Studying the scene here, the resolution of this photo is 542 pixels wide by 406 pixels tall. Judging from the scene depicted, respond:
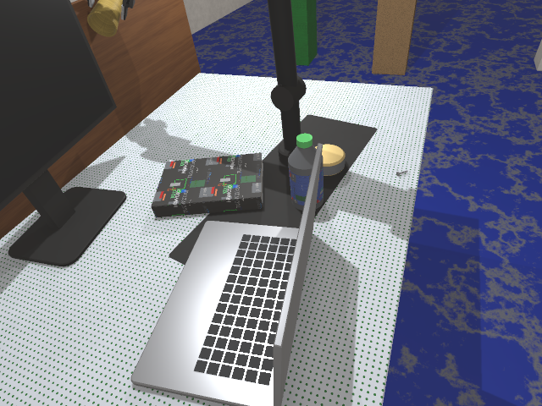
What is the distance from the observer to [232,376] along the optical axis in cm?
49.6

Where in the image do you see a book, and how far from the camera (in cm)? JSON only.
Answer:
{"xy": [210, 185], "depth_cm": 78.2}

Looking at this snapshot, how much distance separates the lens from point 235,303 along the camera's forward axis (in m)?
0.581

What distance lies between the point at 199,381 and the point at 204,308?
0.116 metres

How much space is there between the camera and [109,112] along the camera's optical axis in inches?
33.94

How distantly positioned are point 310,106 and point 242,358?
76.9 centimetres

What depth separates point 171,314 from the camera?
58.0cm

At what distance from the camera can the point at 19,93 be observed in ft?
2.095

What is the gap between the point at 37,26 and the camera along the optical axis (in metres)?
0.661

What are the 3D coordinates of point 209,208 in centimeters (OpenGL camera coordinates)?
(-13.1, -1.2, -75.7)

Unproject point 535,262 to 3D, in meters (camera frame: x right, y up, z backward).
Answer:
(0.997, -0.225, -1.338)

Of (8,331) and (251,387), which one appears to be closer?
(251,387)

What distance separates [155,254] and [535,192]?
5.542 ft

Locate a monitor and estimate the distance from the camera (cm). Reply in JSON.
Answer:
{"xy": [47, 124], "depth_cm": 70.1}

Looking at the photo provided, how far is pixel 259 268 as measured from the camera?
0.628m

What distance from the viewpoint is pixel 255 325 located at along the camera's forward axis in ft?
1.800

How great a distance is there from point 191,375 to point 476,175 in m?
1.693

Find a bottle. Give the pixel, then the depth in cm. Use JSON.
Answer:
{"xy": [303, 171], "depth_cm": 66.8}

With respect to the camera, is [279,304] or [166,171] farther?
[166,171]

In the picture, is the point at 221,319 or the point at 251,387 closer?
the point at 251,387

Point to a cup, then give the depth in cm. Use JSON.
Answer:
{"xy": [102, 21], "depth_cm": 89.4}
